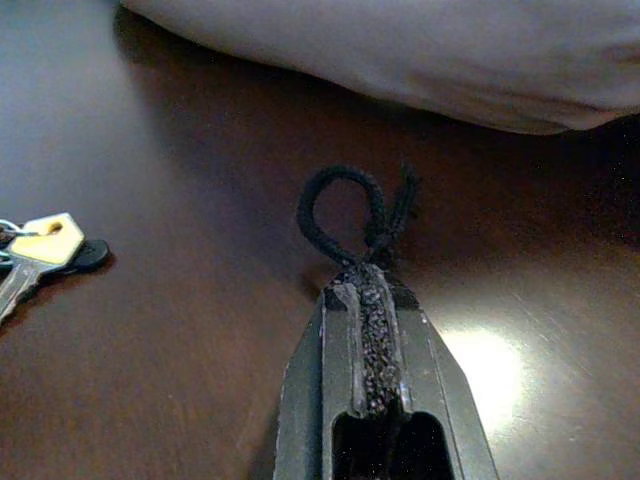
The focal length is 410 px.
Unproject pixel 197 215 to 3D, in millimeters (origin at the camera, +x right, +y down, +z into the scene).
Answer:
(-44, -7, 146)

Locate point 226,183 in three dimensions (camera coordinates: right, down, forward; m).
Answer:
(-0.037, -0.020, 0.159)

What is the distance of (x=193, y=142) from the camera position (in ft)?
0.580

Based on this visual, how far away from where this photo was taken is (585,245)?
136mm

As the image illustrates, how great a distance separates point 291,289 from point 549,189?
10.5 centimetres

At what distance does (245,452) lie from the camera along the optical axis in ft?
0.306

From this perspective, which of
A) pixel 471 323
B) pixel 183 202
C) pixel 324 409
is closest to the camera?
pixel 324 409

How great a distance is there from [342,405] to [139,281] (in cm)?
8.6

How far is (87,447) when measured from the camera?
95mm

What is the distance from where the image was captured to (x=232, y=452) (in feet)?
0.306

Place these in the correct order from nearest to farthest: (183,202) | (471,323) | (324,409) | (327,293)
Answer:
(324,409)
(327,293)
(471,323)
(183,202)

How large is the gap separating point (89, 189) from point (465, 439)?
0.152m

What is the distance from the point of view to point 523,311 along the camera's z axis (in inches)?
4.66

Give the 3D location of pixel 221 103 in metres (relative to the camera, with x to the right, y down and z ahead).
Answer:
(-0.048, -0.063, 0.197)

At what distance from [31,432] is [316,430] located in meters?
0.078

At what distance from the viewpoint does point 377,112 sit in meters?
0.186

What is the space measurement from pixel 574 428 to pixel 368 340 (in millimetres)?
60

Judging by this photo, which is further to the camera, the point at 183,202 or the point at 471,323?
the point at 183,202

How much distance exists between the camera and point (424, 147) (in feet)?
0.551

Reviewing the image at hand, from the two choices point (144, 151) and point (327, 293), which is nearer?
point (327, 293)

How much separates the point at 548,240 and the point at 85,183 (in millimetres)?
171

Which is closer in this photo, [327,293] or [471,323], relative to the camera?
[327,293]

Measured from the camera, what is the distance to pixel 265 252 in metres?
0.134
